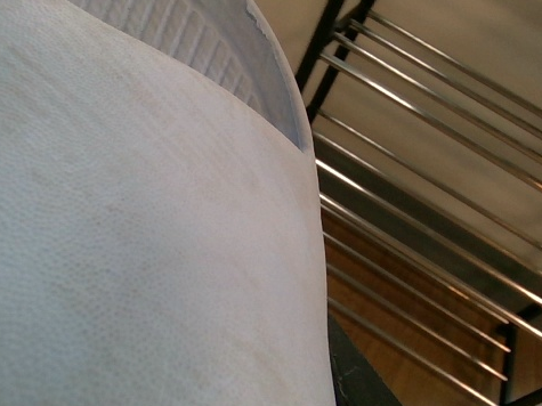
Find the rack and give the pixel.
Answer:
[443,162]

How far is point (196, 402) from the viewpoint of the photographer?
0.055 meters

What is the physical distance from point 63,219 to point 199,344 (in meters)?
0.023

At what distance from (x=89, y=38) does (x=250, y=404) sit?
0.183 ft

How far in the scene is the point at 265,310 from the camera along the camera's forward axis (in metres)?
0.065

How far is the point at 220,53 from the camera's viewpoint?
3.79 inches

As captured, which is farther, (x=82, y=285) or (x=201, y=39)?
(x=201, y=39)

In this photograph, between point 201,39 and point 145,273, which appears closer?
point 145,273

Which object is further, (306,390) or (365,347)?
(365,347)

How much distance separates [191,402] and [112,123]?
0.124 ft

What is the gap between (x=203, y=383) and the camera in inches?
2.21

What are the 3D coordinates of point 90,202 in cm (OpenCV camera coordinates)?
(-2.3, 0.0, 5.7)

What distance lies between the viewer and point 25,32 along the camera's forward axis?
0.208 feet

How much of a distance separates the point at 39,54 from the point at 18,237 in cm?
2.6

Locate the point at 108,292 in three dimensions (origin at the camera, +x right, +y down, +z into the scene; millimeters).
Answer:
(-20, 11, 56)

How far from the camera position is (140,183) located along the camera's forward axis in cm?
6.0

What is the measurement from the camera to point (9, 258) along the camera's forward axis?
0.178 ft

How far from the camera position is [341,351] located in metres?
0.074
